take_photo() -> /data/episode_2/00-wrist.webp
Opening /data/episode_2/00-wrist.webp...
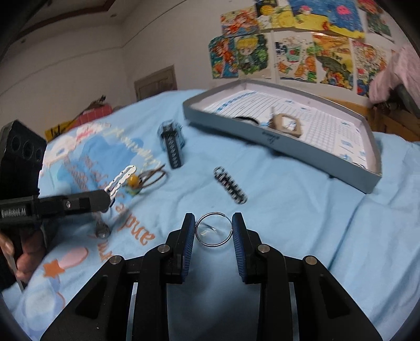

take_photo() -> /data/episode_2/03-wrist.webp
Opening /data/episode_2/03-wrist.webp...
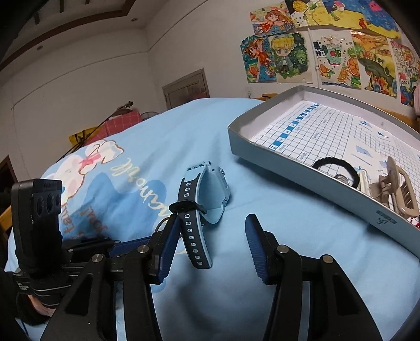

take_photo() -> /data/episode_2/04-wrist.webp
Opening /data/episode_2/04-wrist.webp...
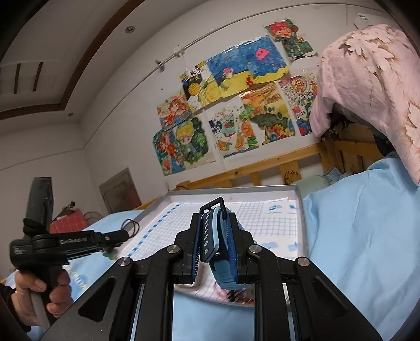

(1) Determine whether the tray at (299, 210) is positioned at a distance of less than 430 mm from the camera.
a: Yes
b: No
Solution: a
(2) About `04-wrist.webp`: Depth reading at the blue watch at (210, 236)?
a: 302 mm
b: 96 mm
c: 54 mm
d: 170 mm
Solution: b
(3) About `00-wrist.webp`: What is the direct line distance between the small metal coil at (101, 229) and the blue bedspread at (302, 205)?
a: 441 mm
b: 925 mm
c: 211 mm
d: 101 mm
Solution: c
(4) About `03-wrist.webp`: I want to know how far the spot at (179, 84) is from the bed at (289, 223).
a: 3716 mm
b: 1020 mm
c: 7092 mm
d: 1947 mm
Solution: d
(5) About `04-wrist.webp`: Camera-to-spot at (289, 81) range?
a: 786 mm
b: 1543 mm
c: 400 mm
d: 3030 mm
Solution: a
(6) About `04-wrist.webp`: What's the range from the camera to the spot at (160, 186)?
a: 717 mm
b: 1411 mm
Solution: b
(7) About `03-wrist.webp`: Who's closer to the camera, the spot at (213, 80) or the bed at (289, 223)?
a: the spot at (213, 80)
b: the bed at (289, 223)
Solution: b
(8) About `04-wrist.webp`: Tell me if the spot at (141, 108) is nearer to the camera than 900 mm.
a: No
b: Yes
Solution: a
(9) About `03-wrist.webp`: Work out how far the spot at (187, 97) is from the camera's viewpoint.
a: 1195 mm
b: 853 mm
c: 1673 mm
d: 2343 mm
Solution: c
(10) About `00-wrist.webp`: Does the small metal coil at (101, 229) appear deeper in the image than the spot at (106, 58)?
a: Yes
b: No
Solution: b
